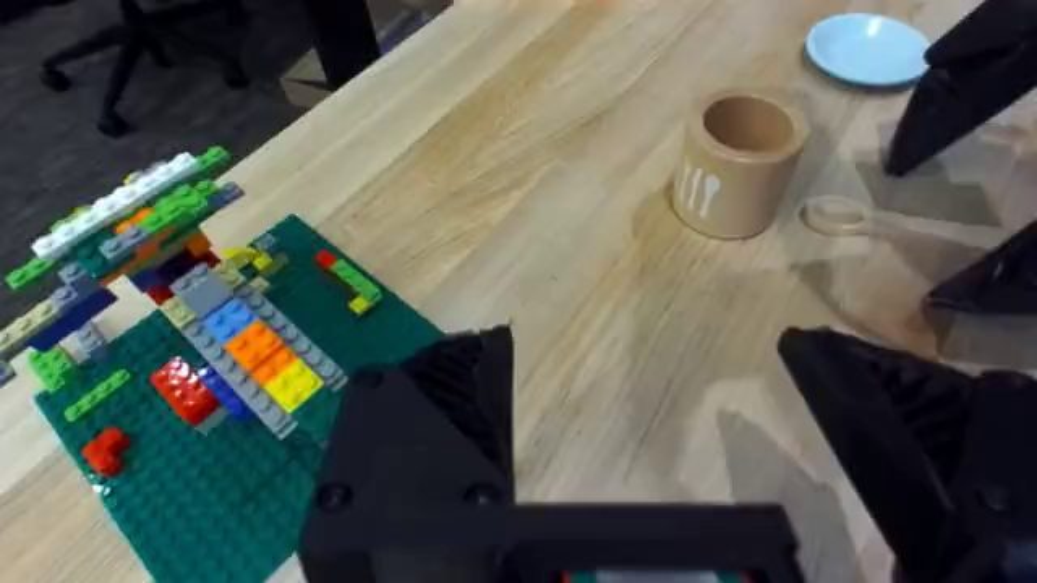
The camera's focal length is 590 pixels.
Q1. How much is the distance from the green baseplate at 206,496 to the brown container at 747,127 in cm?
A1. 32.3 cm

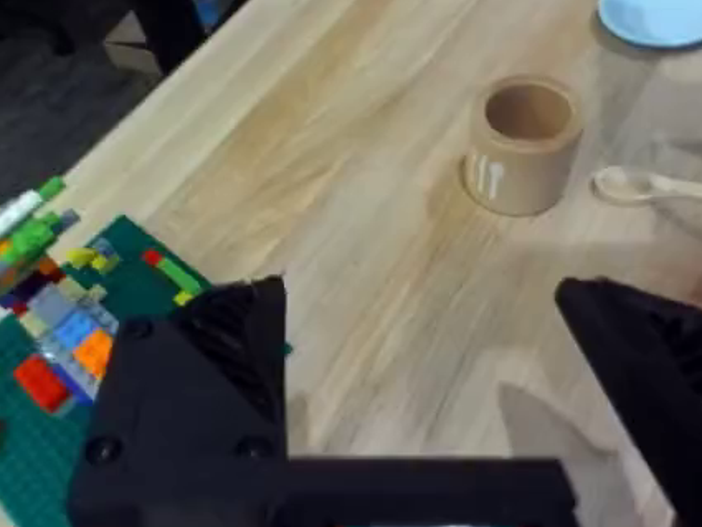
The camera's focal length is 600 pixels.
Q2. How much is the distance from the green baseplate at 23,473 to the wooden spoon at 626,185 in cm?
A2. 37.2 cm

